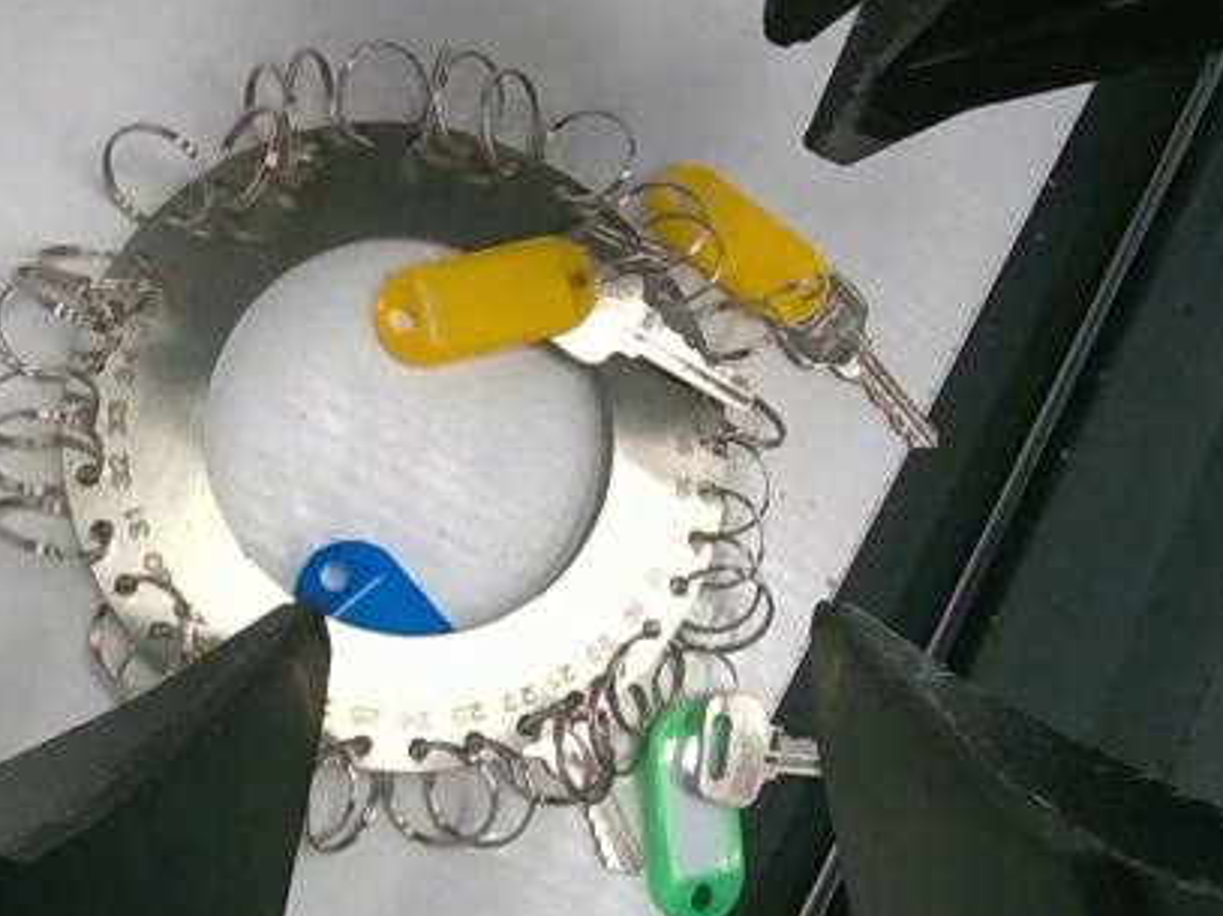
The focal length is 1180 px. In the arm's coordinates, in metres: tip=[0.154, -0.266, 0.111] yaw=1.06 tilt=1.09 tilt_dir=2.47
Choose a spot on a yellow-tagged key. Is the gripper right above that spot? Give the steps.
Yellow-tagged key: pixel (521, 292)
Going straight down, the gripper lands at: (424, 654)
Offset right in the picture ≈ 0.018 m
Offset up in the picture ≈ 0.077 m
Picture right, in the arm's axes = (cos(yaw), sin(yaw)) = (cos(1.06), sin(1.06)) = (0.489, 0.872)
Picture up, in the arm's axes = (-sin(yaw), cos(yaw)) = (-0.872, 0.489)
Move = offset right · picture right + offset up · picture up = 0.018 · (0.489, 0.872) + 0.077 · (-0.872, 0.489) = (-0.058, 0.053) m
Goal = tip + move = (0.154, -0.266) + (-0.058, 0.053) = (0.096, -0.213) m
Length of the move = √((-0.058)² + 0.053²) = 0.079 m
Lined up (within 0.02 m)? 0.079 ≥ 0.02, so no
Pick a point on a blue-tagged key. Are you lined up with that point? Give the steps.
Blue-tagged key: pixel (353, 578)
Going straight down, the gripper lands at: (424, 654)
Offset right in the picture ≈ -0.015 m
Offset up in the picture ≈ 0.015 m
Picture right, in the arm's axes = (cos(yaw), sin(yaw)) = (cos(1.06), sin(1.06)) = (0.489, 0.872)
Picture up, in the arm's axes = (-sin(yaw), cos(yaw)) = (-0.872, 0.489)
Move = offset right · picture right + offset up · picture up = -0.015 · (0.489, 0.872) + 0.015 · (-0.872, 0.489) = (-0.020, -0.006) m
Goal = tip + move = (0.154, -0.266) + (-0.020, -0.006) = (0.134, -0.272) m
Length of the move = √((-0.020)² + (-0.006)²) = 0.021 m
Lined up (within 0.02 m)? 0.021 ≥ 0.02, so no
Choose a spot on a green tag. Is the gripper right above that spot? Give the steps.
Green tag: pixel (695, 839)
Going straight down, the gripper lands at: (424, 654)
Offset right in the picture ≈ 0.060 m
Offset up in the picture ≈ -0.039 m
Picture right, in the arm's axes = (cos(yaw), sin(yaw)) = (cos(1.06), sin(1.06)) = (0.489, 0.872)
Picture up, in the arm's axes = (-sin(yaw), cos(yaw)) = (-0.872, 0.489)
Move = offset right · picture right + offset up · picture up = 0.060 · (0.489, 0.872) + (-0.039) · (-0.872, 0.489) = (0.063, 0.033) m
Goal = tip + move = (0.154, -0.266) + (0.063, 0.033) = (0.217, -0.233) m
Length of the move = √(0.063² + 0.033²) = 0.071 m
Lined up (within 0.02 m)? 0.071 ≥ 0.02, so no
